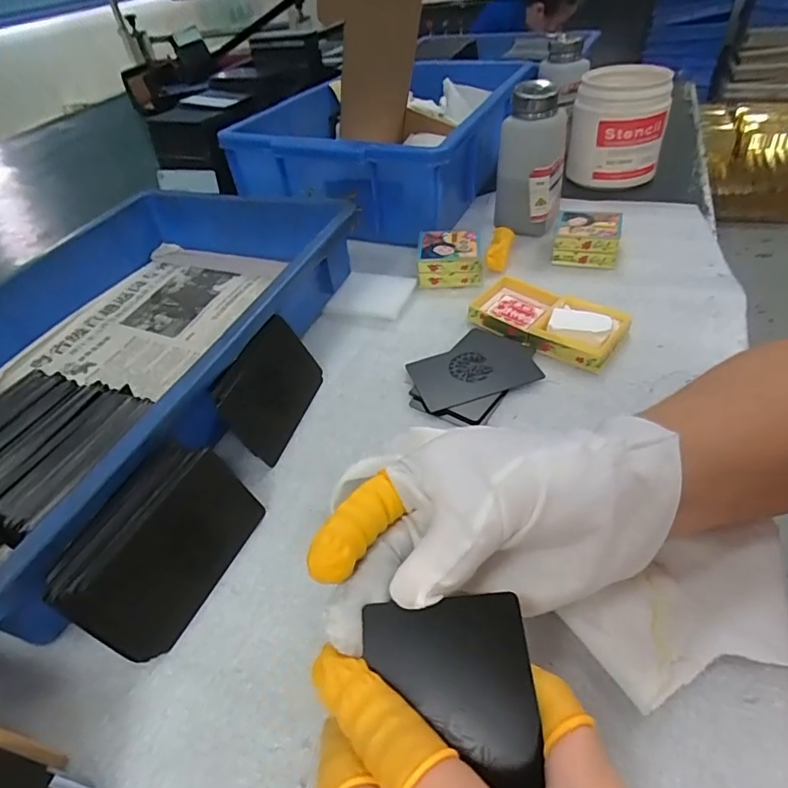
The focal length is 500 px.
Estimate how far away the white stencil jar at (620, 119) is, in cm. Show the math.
Endpoints: (620, 64), (620, 189)
True span ≈ 13.8 cm
Span in pixels = 189 - 64 = 125 px
Distance = focal length * true span / span in pixels = 500 * 13.8 / 125 = 55.2 cm
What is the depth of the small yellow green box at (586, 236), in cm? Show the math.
Endpoints: (553, 239), (620, 239)
True span ≈ 6.1 cm
Span in pixels = 620 - 553 = 67 px
Distance = focal length * true span / span in pixels = 500 * 6.1 / 67 = 45.5 cm
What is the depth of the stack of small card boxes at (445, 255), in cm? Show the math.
Endpoints: (416, 262), (481, 262)
True span ≈ 5.9 cm
Span in pixels = 481 - 416 = 65 px
Distance = focal length * true span / span in pixels = 500 * 5.9 / 65 = 45.4 cm
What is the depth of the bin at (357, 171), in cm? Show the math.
Endpoints: (219, 142), (534, 71)
True span ≈ 38.8 cm
Span in pixels = sqrt((534 - 219)^2 + (142 - 71)^2) = 323 px
Distance = focal length * true span / span in pixels = 500 * 38.8 / 323 = 60.1 cm
